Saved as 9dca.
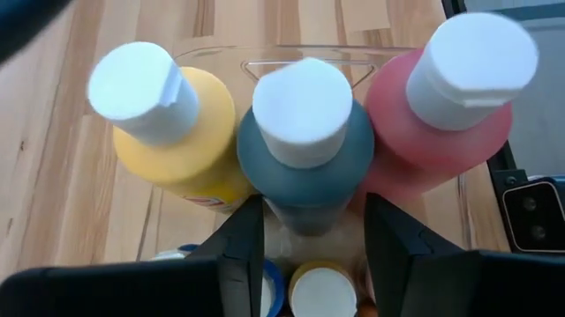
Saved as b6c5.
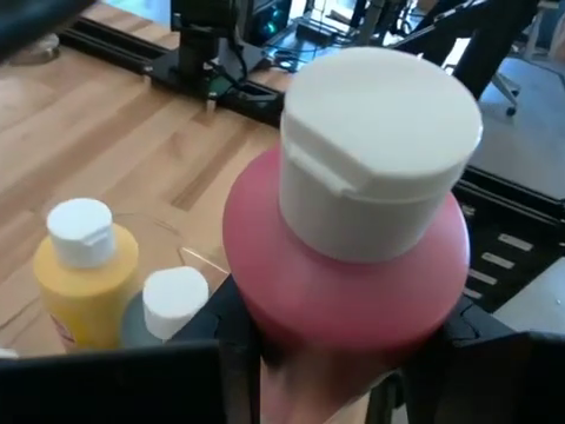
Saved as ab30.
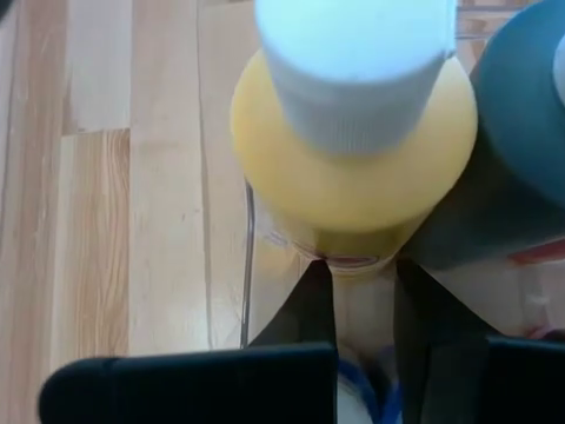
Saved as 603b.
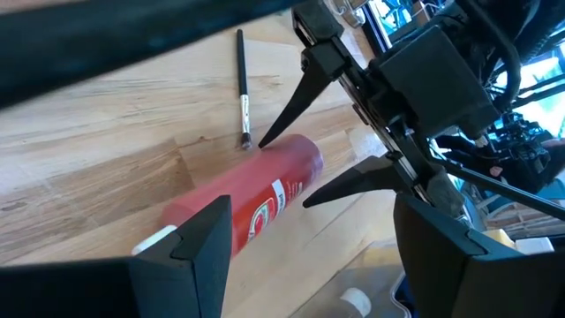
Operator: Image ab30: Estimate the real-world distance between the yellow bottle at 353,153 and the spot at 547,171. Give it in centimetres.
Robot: Straight line: 3.7 cm.
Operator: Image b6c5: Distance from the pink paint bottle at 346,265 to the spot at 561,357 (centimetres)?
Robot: Best guess: 3.6 cm.
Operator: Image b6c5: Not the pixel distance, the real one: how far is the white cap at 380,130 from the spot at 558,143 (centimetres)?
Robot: Around 341.2 cm, point to point.
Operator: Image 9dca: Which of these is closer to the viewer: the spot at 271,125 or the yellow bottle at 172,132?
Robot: It looks like the spot at 271,125 is nearer.
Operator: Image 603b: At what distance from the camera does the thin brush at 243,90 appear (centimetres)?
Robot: 27.8 cm.
